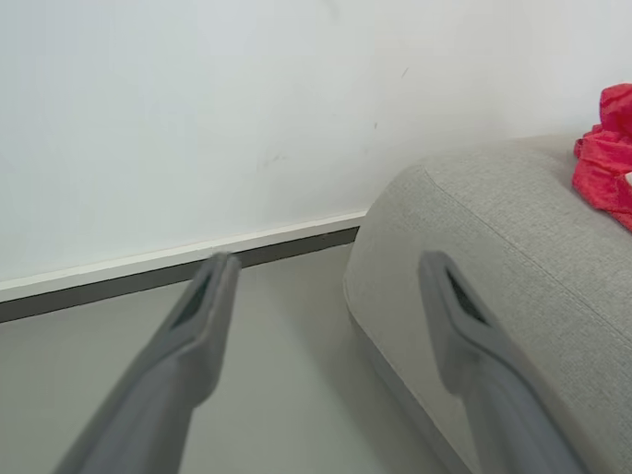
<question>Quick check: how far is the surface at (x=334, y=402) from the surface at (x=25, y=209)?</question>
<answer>47.3 cm</answer>
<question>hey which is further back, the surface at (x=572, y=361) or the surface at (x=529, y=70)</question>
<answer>the surface at (x=529, y=70)</answer>
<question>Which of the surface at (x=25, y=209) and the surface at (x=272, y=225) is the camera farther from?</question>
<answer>the surface at (x=272, y=225)</answer>
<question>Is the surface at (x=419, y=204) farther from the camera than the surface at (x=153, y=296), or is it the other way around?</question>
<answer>the surface at (x=153, y=296)</answer>
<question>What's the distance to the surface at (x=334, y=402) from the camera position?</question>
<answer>62.7 cm</answer>
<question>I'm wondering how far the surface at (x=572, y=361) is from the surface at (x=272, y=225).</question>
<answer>51.8 cm</answer>
